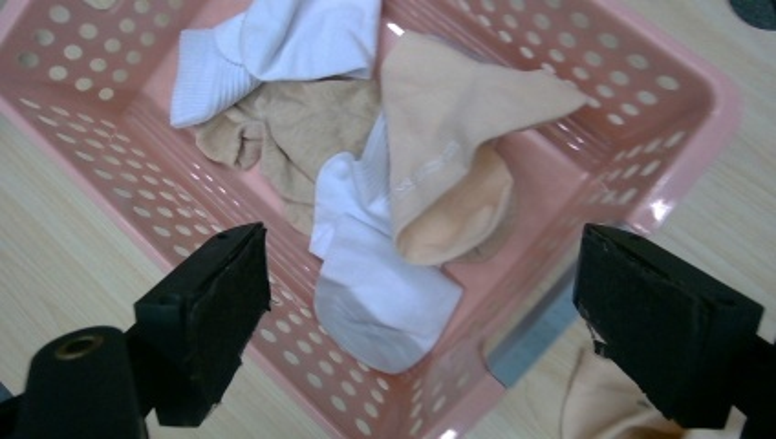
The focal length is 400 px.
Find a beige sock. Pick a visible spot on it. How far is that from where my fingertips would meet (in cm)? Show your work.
Where the fingertips would meet: pixel (418, 242), depth ~ 11.2 cm
Beige sock: pixel (460, 101), depth ~ 19.7 cm
Forward = object depth - fingertip depth = 19.7 - 11.2 = 8.5 cm
Right of the fingertips ~ 2.7 cm
Down from the fingertips ~ -6.5 cm
Total distance = sqrt(forward**2 + right**2 + down**2) = sqrt(8.5**2 + 2.7**2 + (-6.5)**2) = 11.0 cm
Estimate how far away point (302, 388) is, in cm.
17.4
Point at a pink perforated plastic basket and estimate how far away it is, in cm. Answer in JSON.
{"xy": [606, 167], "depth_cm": 21.7}
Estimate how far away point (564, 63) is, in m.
0.204
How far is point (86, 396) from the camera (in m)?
0.050
